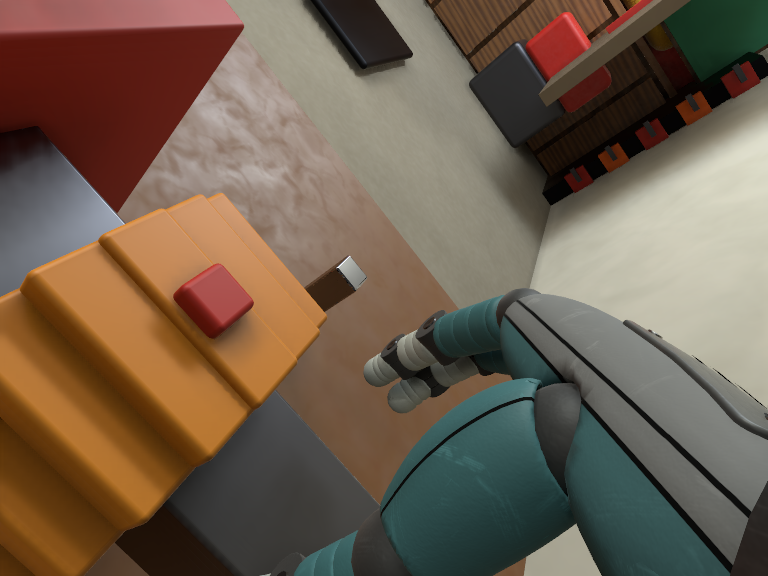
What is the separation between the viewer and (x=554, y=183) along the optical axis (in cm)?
440.5

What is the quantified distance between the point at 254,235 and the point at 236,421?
0.071 metres

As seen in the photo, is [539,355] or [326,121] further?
[326,121]

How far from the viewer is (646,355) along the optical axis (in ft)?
0.242

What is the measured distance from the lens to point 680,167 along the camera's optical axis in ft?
10.168

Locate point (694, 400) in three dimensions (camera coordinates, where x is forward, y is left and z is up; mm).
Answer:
(62, -41, -15)

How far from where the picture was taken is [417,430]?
20.17 inches

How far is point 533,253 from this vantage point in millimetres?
3494

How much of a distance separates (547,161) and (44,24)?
198.45 inches

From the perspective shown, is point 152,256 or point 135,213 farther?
point 135,213

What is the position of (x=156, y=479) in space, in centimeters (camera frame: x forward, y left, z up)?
(11.1, 5.4, -4.5)

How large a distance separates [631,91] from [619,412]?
4964 mm

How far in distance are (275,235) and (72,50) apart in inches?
13.82

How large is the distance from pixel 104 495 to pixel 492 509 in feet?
0.284

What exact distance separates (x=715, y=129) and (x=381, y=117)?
7.780 feet

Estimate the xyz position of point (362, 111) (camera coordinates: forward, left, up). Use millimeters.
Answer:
(2556, 117, 961)

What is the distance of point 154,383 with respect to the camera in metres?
0.112

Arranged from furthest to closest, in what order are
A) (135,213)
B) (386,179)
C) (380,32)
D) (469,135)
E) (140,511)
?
(469,135) → (380,32) → (386,179) → (135,213) → (140,511)

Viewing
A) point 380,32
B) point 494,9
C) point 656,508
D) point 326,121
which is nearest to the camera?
point 656,508

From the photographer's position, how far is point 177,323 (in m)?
0.121

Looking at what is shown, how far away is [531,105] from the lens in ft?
13.509

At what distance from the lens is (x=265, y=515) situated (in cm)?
15.6
